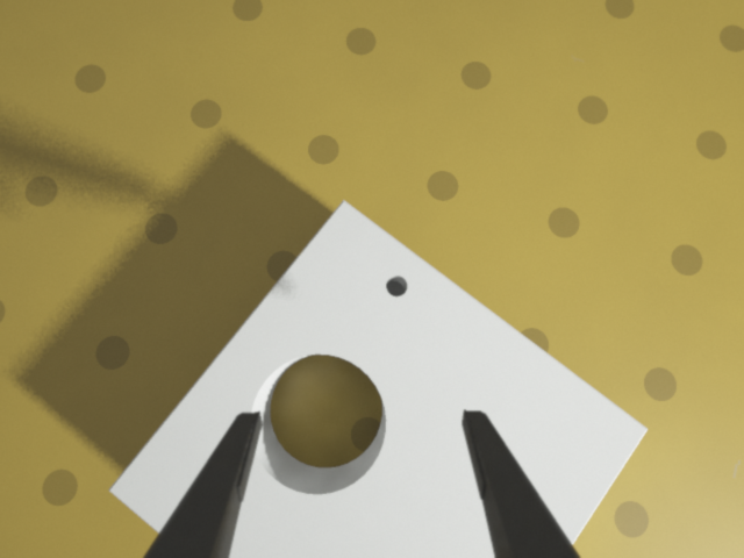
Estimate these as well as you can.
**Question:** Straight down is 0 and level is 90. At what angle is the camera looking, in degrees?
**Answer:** 8°

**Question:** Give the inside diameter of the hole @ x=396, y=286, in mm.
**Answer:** 6 mm

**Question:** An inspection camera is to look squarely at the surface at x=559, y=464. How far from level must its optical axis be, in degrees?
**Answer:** 90°

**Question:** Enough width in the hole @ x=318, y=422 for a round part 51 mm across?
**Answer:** No

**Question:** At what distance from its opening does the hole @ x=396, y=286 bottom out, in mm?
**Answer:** 11 mm

